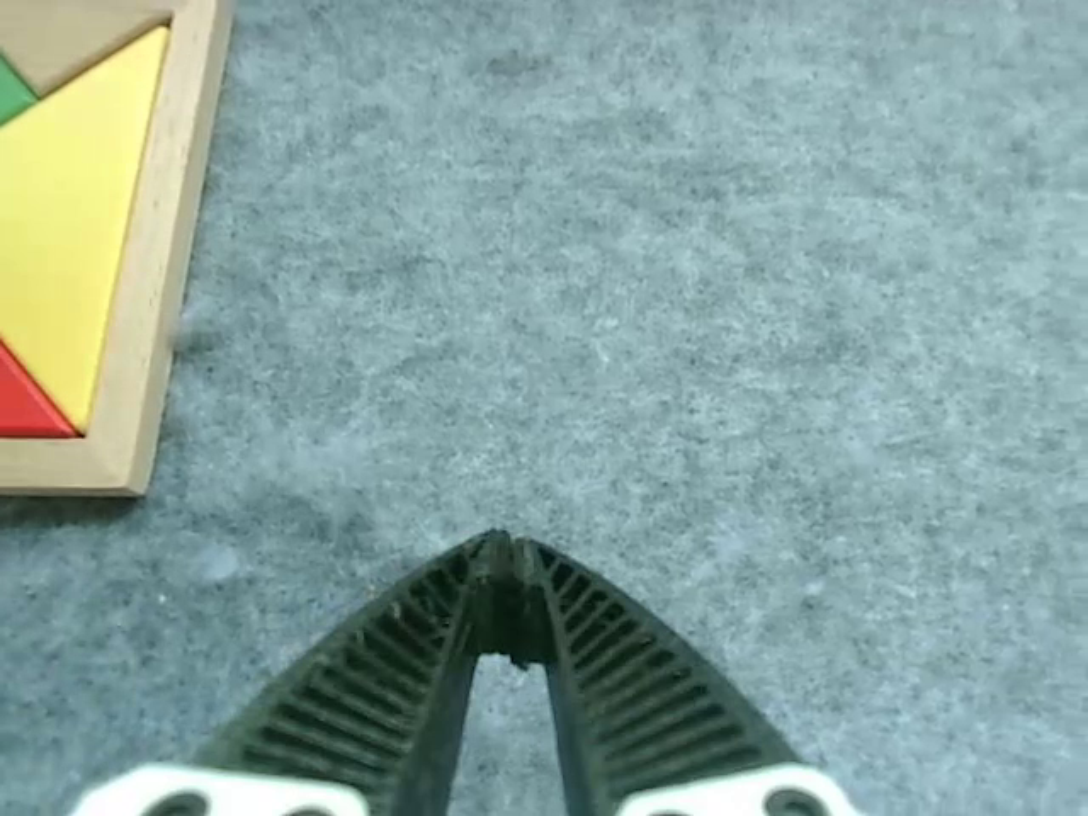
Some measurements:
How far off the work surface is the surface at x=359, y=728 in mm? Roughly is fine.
61

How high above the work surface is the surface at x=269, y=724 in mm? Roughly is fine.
61

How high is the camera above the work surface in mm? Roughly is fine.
153

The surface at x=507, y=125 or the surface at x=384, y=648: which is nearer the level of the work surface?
surface at x=507, y=125

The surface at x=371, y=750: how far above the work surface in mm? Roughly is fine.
62

